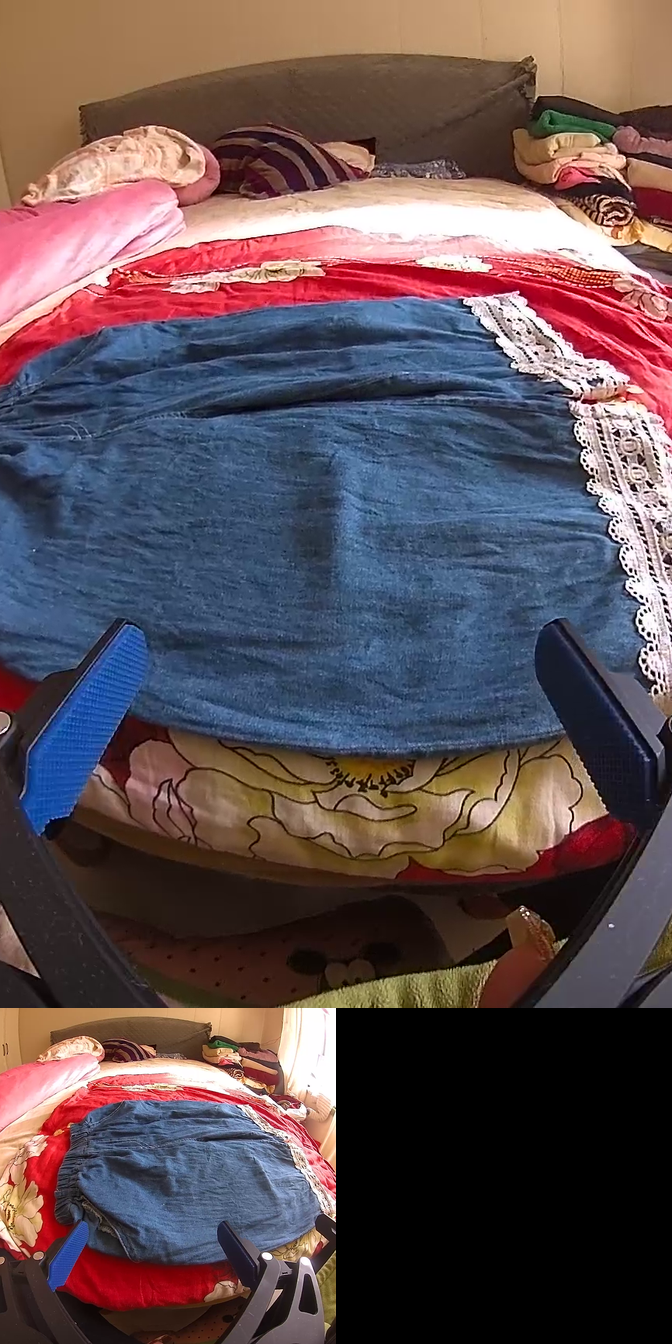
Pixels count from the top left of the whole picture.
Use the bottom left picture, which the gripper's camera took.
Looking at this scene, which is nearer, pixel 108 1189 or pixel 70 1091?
pixel 108 1189

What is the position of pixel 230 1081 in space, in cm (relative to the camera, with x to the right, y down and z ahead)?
(41.1, -60.2, 82.7)

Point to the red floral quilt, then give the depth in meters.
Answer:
(128, 1282), 0.138 meters

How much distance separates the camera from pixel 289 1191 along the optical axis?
8.65 inches

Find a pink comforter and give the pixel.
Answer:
[8, 1111]

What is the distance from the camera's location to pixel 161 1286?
141 mm

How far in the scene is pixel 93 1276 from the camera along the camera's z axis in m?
0.132

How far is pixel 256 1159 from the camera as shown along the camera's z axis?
0.250 meters

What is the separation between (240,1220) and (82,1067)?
36.19 inches

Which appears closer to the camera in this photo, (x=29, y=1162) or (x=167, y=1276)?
(x=167, y=1276)

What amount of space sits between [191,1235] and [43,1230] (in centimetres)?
17.7

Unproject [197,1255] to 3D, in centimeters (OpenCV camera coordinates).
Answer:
(3.2, 8.2, 14.8)

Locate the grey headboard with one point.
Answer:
[128,1031]

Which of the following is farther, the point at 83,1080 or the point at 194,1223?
the point at 83,1080

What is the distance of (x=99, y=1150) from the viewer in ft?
0.684

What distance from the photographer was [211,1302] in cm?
14.7

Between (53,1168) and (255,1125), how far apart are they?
1.549ft

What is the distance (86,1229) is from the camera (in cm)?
10.0

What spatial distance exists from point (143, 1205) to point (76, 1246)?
94mm

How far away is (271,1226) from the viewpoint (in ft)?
0.586
